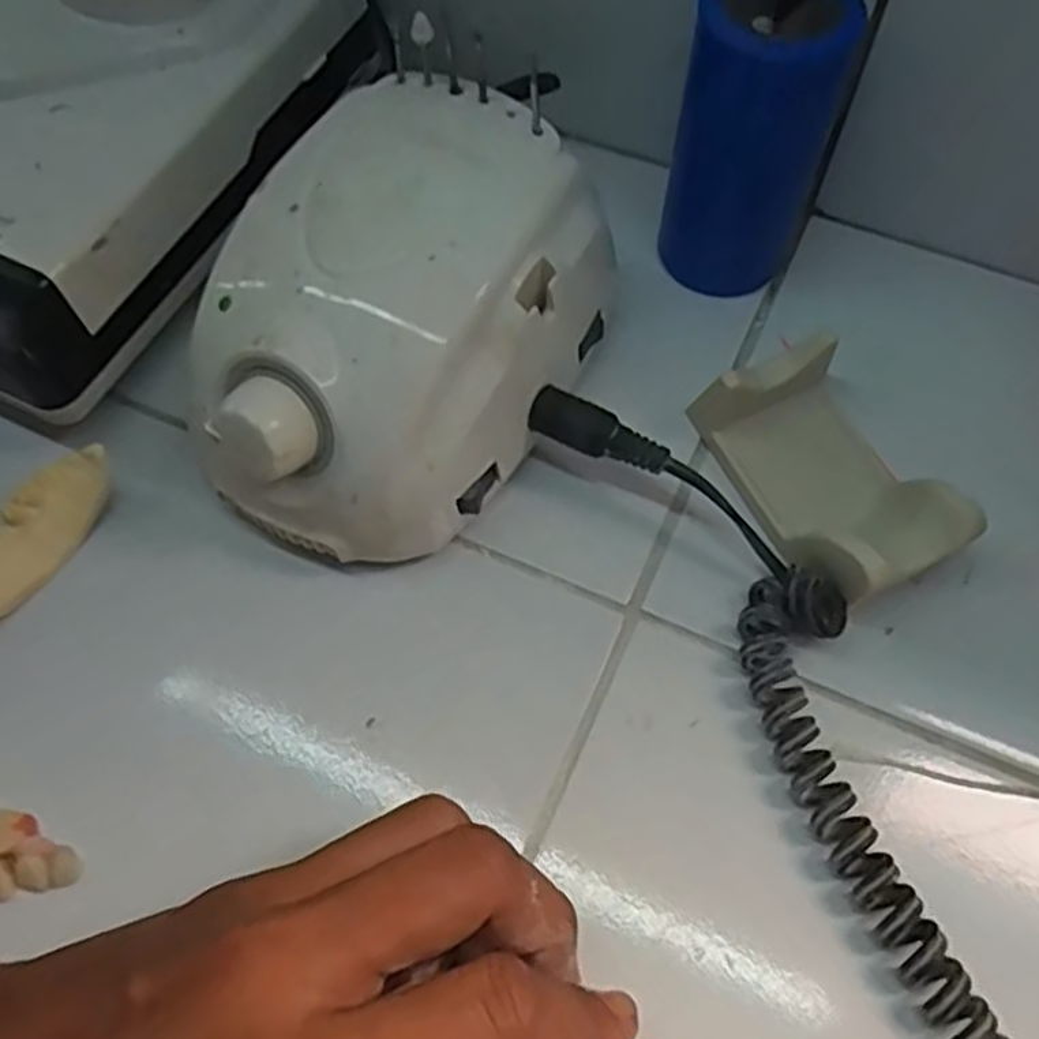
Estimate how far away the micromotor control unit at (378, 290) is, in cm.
28.4
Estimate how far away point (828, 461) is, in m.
0.27
